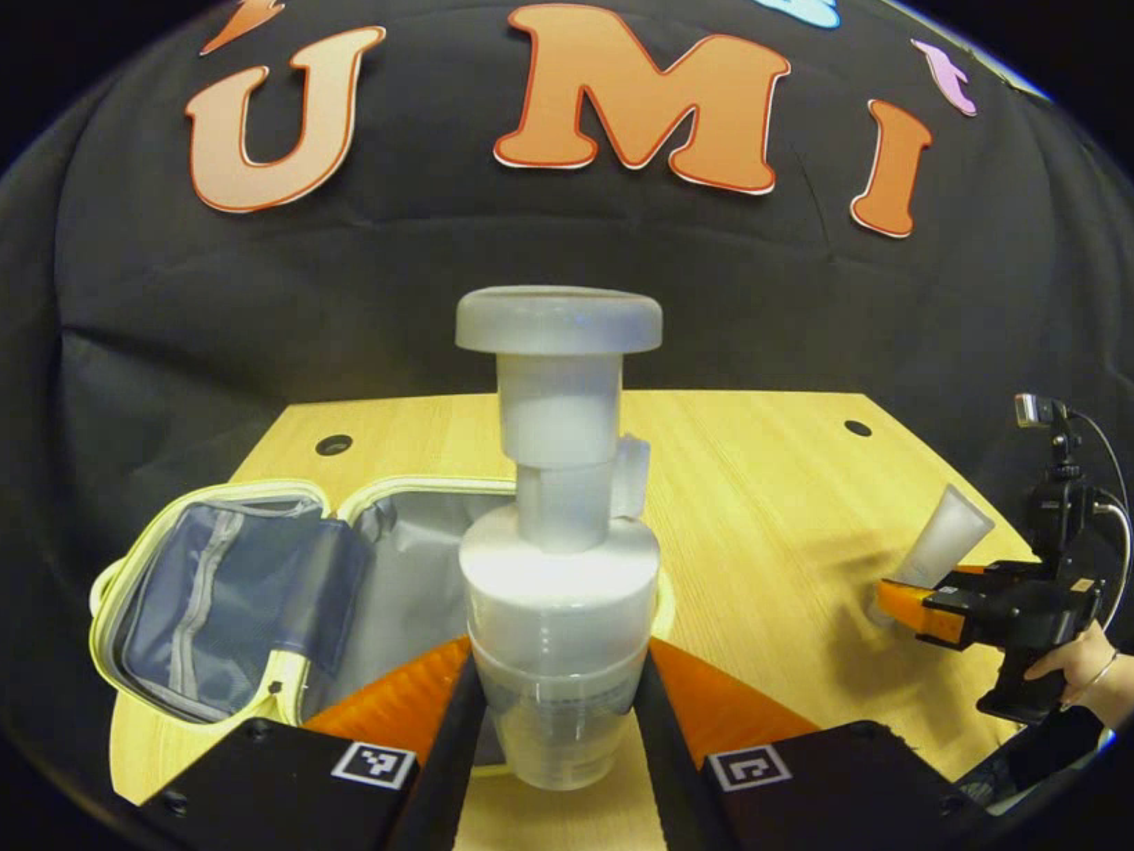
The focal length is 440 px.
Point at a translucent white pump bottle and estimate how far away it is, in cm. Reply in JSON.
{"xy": [559, 556], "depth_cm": 9.2}
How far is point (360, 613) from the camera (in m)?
0.349
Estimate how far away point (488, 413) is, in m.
0.702
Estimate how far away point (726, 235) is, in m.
0.529
